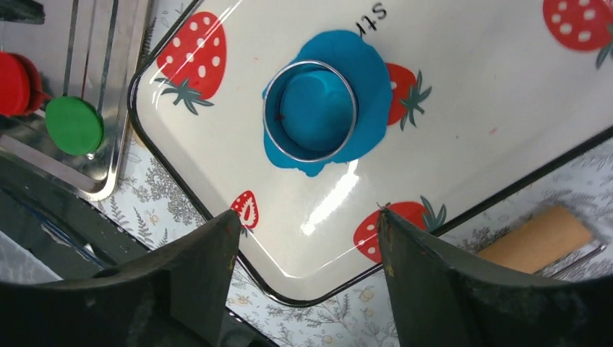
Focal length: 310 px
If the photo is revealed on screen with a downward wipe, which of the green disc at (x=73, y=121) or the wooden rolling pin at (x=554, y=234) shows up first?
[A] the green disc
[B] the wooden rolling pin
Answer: A
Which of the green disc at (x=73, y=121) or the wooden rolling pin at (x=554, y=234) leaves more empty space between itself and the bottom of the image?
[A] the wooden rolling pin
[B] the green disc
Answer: B
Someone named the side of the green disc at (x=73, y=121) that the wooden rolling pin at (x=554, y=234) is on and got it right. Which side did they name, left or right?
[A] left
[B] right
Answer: B
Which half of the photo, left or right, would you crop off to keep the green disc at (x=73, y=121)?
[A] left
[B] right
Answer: B
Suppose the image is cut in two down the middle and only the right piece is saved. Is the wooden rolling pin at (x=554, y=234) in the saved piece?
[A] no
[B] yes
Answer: B
